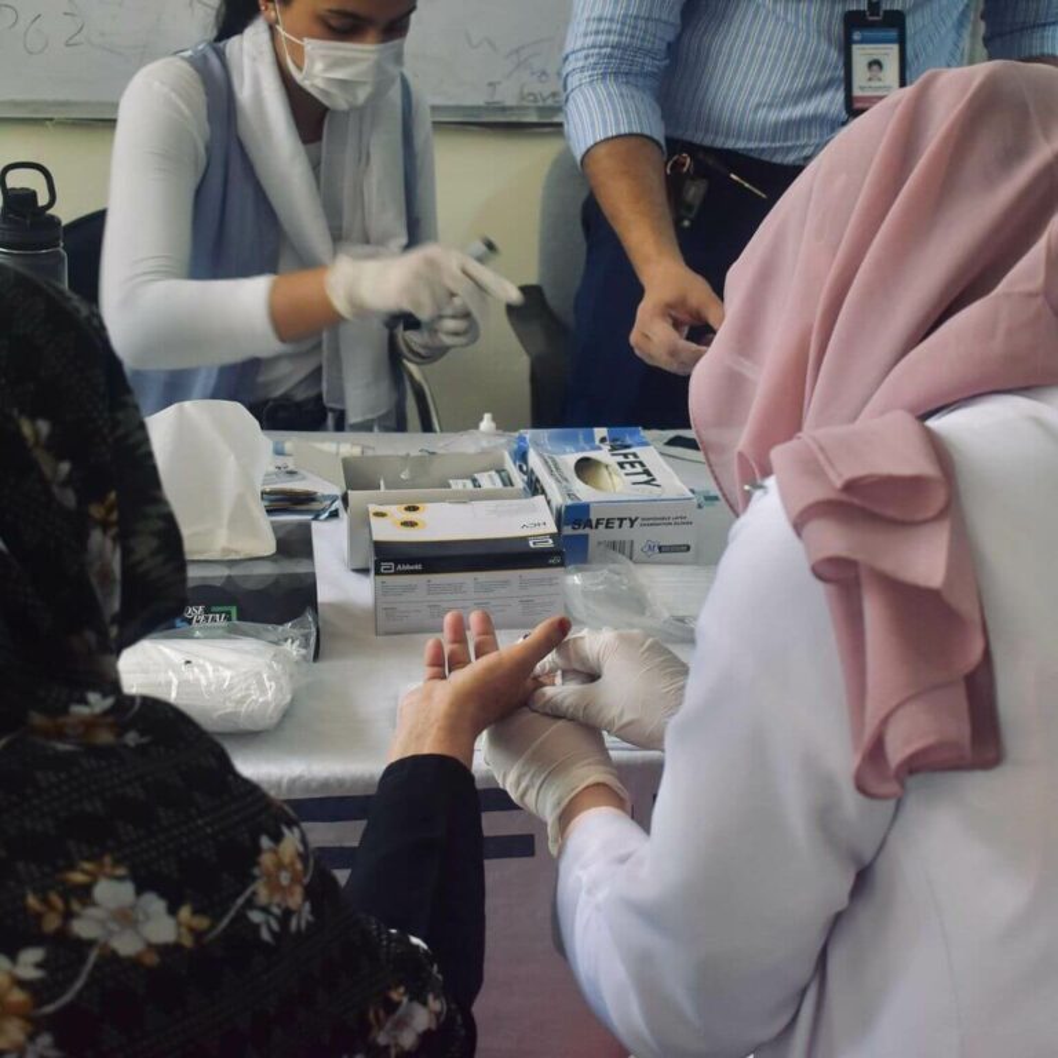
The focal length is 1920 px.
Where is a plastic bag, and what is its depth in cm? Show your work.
Location: (223, 671)
Edges: (121, 677), (310, 661)
Apparent size = √((310 − 121)² + (677 − 661)²) = 190 px
Real size ≈ 16.4 cm
Depth = focal length × real size / apparent size = 1920 × 16.4 / 190 = 165.7 cm
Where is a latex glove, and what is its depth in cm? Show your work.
Location: (409, 283)
Edges: (325, 285), (511, 283)
Apparent size = √((511 − 325)² + (285 − 283)²) = 186 px
Real size ≈ 19.8 cm
Depth = focal length × real size / apparent size = 1920 × 19.8 / 186 = 204.4 cm
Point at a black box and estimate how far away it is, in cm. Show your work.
Location: (256, 583)
Edges: (177, 621), (314, 565)
Apparent size = √((314 − 177)² + (621 − 565)²) = 148 px
Real size ≈ 14.0 cm
Depth = focal length × real size / apparent size = 1920 × 14.0 / 148 = 181.6 cm
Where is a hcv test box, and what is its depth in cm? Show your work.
Location: (464, 562)
Edges: (372, 566), (562, 559)
Apparent size = √((562 − 372)² + (566 − 559)²) = 190 px
Real size ≈ 18.1 cm
Depth = focal length × real size / apparent size = 1920 × 18.1 / 190 = 182.9 cm
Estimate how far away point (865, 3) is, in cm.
240.3
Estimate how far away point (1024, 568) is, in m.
1.26
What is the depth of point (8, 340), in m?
1.14
